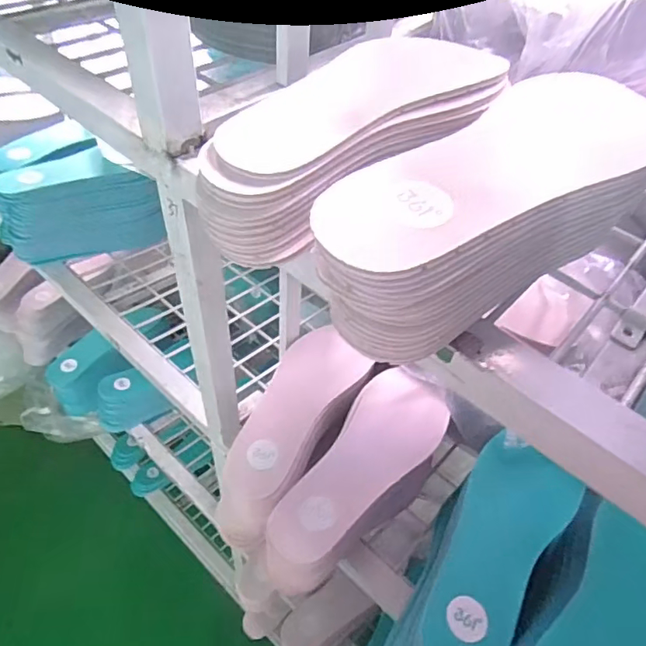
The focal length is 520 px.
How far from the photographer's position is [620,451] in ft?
0.64

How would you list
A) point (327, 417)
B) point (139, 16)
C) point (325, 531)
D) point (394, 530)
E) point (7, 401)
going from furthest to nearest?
point (7, 401)
point (394, 530)
point (327, 417)
point (325, 531)
point (139, 16)

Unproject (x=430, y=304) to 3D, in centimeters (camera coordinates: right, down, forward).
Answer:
(3.9, -0.7, 19.0)

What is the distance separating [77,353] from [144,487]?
1.403 ft

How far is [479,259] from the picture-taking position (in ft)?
0.63

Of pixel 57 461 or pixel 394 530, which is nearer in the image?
pixel 394 530

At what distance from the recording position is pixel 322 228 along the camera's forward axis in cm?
18.4

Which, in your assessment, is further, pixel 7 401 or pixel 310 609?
pixel 7 401

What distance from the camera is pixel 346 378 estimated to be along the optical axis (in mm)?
489

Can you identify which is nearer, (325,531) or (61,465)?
(325,531)

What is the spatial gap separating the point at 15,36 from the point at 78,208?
0.31 metres

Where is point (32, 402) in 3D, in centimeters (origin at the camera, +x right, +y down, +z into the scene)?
(-69.1, 18.9, 124.0)

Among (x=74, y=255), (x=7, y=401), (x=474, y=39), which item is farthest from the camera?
(x=7, y=401)

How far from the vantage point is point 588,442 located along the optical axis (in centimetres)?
19.9

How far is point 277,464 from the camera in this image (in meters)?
0.44

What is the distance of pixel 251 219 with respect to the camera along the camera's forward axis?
0.753 ft

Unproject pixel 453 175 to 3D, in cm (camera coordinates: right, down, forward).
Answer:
(5.1, -5.8, 20.5)

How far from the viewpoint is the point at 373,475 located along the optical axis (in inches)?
16.98

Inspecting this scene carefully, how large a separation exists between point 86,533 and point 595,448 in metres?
1.66

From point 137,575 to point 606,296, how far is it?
1650 millimetres

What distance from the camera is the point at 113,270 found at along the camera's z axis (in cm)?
72.4

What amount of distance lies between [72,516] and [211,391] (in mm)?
1341

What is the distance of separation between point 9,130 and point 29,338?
35.3 cm
